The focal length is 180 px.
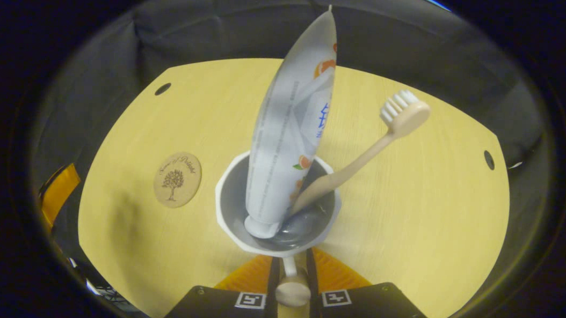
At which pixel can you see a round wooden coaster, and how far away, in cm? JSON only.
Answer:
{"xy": [177, 171], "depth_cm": 22.5}

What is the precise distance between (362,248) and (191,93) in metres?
0.438

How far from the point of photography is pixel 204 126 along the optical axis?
10.41 inches

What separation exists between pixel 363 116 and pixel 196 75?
1.366 feet

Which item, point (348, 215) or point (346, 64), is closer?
point (348, 215)

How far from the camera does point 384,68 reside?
1.129 feet

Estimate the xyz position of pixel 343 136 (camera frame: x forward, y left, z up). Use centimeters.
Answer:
(23.9, -8.5, 3.8)

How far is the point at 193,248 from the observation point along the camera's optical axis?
16.6 centimetres

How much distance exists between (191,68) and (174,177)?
42.0 centimetres

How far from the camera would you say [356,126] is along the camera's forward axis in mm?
247

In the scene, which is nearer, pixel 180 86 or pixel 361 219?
pixel 361 219

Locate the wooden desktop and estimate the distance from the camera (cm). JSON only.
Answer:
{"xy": [419, 215], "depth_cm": 16.2}

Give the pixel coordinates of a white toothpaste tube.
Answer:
(290,135)

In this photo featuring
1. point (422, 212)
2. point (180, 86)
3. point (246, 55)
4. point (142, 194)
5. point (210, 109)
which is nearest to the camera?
point (422, 212)

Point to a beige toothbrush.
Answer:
(360, 159)

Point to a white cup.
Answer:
[226,226]

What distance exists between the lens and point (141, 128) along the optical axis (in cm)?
30.3

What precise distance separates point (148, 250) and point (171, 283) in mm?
67

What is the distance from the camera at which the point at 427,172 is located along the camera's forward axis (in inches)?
7.55

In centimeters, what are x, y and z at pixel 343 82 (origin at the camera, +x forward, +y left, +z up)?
(31.2, -11.9, 17.9)

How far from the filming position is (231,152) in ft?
0.756

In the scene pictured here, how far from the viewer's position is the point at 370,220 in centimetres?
17.1
